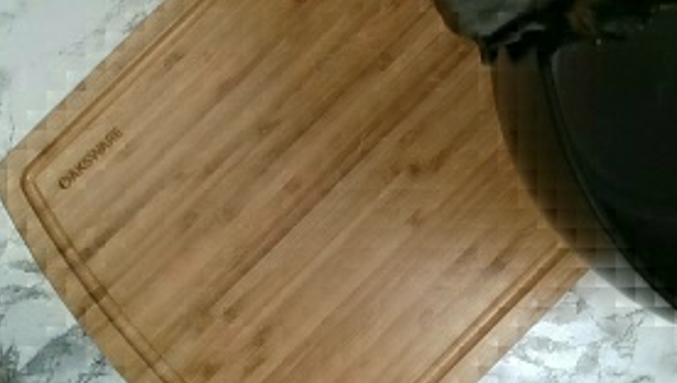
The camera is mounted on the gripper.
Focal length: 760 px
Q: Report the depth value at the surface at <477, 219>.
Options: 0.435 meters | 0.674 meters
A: 0.435 meters
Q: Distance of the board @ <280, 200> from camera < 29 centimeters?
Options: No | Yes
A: No
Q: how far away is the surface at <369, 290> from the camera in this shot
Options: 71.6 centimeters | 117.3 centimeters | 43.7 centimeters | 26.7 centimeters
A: 43.7 centimeters
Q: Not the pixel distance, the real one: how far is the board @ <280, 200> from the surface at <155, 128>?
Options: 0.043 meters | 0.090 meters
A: 0.090 meters
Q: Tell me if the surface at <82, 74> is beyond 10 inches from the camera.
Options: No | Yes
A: Yes
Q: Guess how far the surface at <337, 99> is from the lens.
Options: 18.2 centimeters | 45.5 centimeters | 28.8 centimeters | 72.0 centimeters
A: 45.5 centimeters
